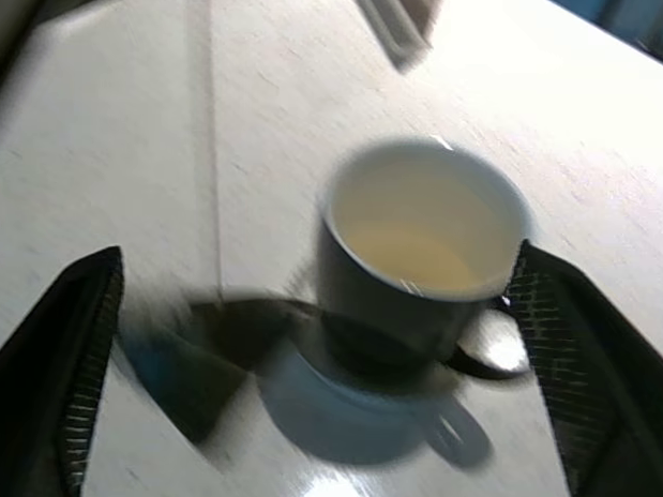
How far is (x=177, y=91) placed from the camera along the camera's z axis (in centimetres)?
48.4

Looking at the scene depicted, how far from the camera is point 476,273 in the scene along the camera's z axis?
0.289 metres

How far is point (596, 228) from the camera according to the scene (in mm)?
444

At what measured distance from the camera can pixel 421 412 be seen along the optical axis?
1.098ft

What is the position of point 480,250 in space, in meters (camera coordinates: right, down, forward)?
(0.062, 0.001, 0.296)

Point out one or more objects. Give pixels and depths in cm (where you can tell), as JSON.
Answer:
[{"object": "thin thread", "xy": [210, 145]}, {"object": "cup", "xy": [422, 229], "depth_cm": 30.8}]

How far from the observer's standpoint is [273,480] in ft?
0.991

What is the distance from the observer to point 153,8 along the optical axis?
55.4 centimetres

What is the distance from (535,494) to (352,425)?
0.291 feet

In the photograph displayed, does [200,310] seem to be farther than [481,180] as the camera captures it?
Yes

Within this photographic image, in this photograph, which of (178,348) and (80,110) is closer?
(178,348)

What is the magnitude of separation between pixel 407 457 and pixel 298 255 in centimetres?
13.5

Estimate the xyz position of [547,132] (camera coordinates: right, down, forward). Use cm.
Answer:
(15.2, -8.2, 50.9)

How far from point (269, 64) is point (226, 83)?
4.2cm

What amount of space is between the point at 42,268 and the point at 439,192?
217mm

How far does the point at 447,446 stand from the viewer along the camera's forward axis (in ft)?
1.068

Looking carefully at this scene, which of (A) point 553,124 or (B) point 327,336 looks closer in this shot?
(B) point 327,336

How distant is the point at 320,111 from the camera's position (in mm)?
491
